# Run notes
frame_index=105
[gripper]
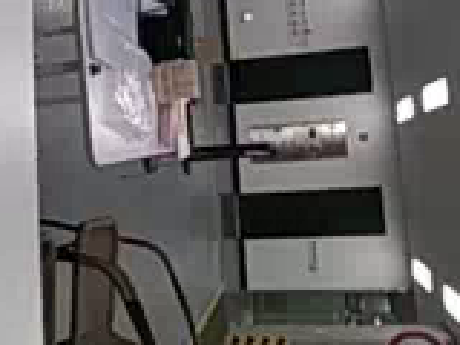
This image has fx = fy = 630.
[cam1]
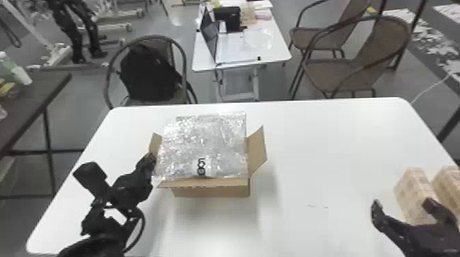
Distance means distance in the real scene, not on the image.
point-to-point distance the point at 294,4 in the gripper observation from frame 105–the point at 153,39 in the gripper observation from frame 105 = 8.78 metres.
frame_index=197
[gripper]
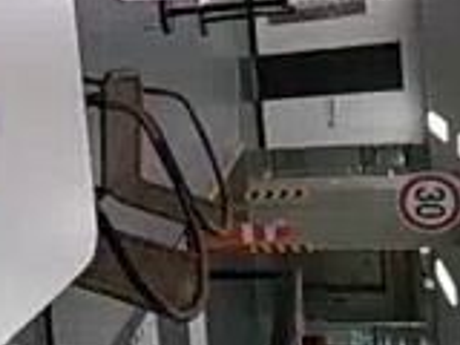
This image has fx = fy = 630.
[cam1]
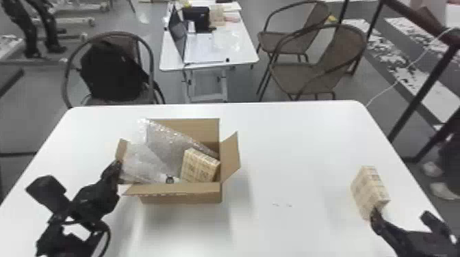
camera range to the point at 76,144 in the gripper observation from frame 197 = 0.64 metres.
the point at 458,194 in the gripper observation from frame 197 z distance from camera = 4.83 metres.
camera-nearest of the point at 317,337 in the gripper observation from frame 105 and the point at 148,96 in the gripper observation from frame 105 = The point at 148,96 in the gripper observation from frame 105.
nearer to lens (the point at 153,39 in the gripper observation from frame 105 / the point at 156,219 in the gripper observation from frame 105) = The point at 153,39 in the gripper observation from frame 105.
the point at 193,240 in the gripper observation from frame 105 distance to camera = 6.62 metres.
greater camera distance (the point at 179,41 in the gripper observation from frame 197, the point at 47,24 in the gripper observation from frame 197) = The point at 179,41 in the gripper observation from frame 197.
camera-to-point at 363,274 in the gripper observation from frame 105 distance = 10.22 metres.
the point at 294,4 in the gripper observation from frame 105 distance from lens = 10.04 metres.
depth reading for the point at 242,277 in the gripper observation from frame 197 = 2.26 metres.
